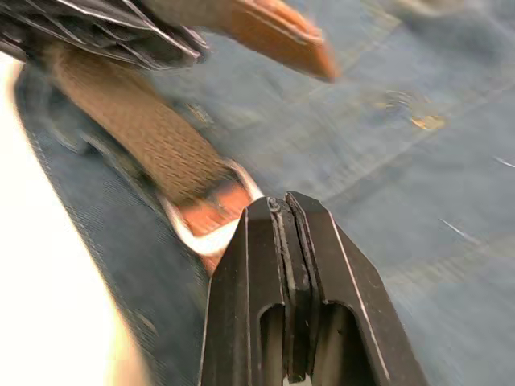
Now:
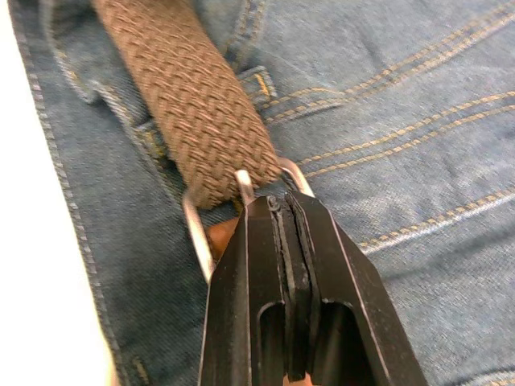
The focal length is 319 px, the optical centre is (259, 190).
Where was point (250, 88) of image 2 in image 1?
[196, 121]
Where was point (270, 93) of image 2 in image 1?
[210, 123]
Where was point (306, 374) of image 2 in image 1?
on the gripper
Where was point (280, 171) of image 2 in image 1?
[223, 165]
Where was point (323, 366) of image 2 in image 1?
on the gripper
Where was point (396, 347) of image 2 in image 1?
on the gripper
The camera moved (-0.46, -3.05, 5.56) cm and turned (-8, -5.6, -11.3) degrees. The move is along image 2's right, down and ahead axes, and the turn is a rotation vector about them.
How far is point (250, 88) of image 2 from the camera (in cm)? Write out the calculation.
Same point in image 1: (196, 121)
Lens distortion: small
With the camera's turn undone = (196, 121) rotated by (8, 5.6, 11.3) degrees = (245, 66)
Shift in y = 66 − 88 = -22 px
Pixels from centre = 66 − 190 = -124 px
Depth = (focal length × move down − pixels from centre × move ahead) ÷ shift = (319 × (-3.05) − (-124) × 5.56) ÷ (-22) = (-972.95 − (-689.44)) ÷ (-22) = -283.51 ÷ (-22) = 12.9 cm
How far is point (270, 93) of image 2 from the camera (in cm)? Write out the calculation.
Same point in image 1: (210, 123)
Lens distortion: small
With the camera's turn undone = (210, 123) rotated by (8, 5.6, 11.3) degrees = (259, 70)
Shift in y = 70 − 93 = -23 px
Pixels from centre = 70 − 190 = -120 px
Depth = (focal length × move down − pixels from centre × move ahead) ÷ shift = (319 × (-3.05) − (-120) × 5.56) ÷ (-23) = (-972.95 − (-667.2)) ÷ (-23) = -305.75 ÷ (-23) = 13.3 cm
